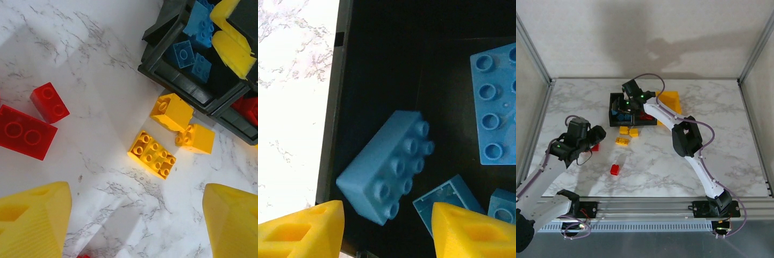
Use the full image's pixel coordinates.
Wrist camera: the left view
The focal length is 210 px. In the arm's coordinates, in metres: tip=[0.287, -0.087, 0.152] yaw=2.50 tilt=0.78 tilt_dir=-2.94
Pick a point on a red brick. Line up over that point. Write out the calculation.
Red brick: pixel (251, 109)
Going straight down, the gripper lands at: (61, 161)
Offset right in the picture ≈ 0.265 m
Offset up in the picture ≈ 0.068 m
Picture right, in the arm's axes = (cos(yaw), sin(yaw)) = (cos(2.50), sin(2.50)) = (-0.801, 0.598)
Picture up, in the arm's axes = (-sin(yaw), cos(yaw)) = (-0.598, -0.801)
Move = offset right × picture right + offset up × picture up = 0.265 × (-0.801, 0.598) + 0.068 × (-0.598, -0.801) = (-0.253, 0.104) m
Target = tip + move = (0.287, -0.087) + (-0.253, 0.104) = (0.034, 0.017) m
Distance to move = √((-0.253)² + 0.104²) = 0.274 m
Already lined up (within 0.02 m)? 0.274 ≥ 0.02, so no
